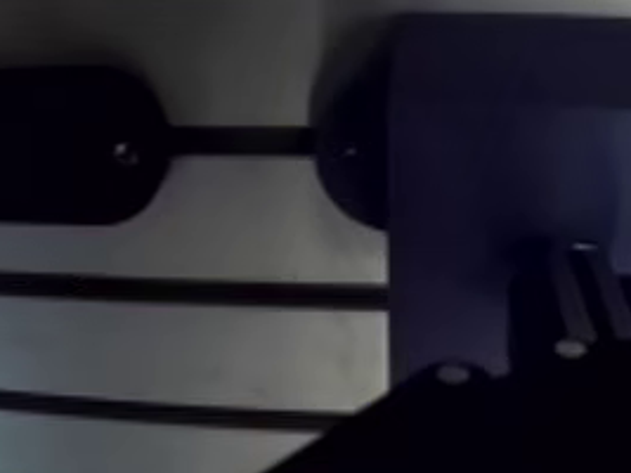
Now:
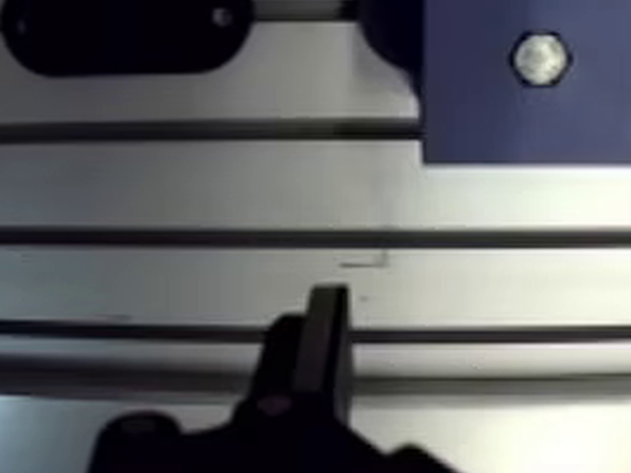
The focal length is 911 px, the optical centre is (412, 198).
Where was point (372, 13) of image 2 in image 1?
[333, 150]
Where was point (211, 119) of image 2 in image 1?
[130, 276]
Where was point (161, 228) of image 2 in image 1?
[80, 396]
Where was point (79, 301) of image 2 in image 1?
out of view
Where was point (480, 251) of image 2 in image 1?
hidden
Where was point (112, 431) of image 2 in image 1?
on the gripper
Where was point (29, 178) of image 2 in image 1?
out of view
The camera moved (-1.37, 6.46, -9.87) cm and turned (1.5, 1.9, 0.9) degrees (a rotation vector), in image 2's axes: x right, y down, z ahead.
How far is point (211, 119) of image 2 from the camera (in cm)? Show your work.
In image 1: (130, 276)
Lens distortion: too large to triangulate
Depth by eye ≈ 37.2 cm
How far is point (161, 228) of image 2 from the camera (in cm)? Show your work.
In image 1: (80, 396)
Lens distortion: too large to triangulate
Depth by eye ≈ 38.7 cm
